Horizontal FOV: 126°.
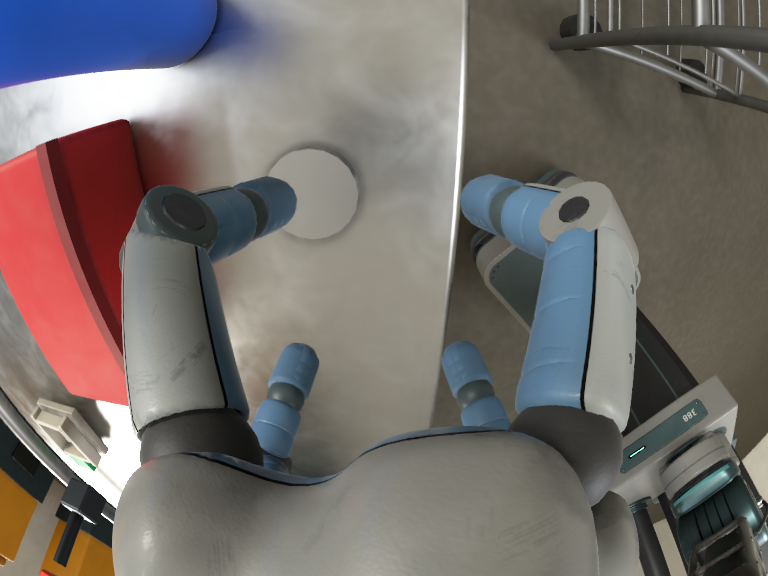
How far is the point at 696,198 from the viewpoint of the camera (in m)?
1.08

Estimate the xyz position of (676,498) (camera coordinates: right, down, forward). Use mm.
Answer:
(391, 282, 287)

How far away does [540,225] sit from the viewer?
0.263 feet

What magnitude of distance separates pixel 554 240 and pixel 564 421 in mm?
43

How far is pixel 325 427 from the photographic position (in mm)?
419

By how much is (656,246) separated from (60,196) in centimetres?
177.4

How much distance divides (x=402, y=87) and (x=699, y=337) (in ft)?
7.89

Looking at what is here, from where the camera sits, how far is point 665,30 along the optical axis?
36.9cm

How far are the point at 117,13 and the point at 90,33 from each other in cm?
1.7

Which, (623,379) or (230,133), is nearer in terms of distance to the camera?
(623,379)

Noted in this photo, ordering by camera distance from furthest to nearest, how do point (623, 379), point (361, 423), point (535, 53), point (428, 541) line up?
point (535, 53) > point (361, 423) > point (623, 379) > point (428, 541)

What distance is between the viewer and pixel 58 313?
8.25 inches

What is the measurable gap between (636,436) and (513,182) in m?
0.59

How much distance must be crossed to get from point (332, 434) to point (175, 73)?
1.425ft

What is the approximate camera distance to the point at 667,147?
0.97 metres

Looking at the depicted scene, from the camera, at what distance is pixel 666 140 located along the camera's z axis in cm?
96.0

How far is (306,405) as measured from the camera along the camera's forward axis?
15.51 inches

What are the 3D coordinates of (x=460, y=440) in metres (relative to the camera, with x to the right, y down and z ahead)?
(0.008, 0.016, 0.033)

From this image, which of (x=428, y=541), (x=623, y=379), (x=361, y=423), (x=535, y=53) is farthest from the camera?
(x=535, y=53)

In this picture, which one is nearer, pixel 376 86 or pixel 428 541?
pixel 428 541

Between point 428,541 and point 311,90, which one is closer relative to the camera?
point 428,541

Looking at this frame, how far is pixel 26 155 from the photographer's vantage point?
13.9 cm

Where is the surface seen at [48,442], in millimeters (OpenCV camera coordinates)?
(-908, 418, 561)
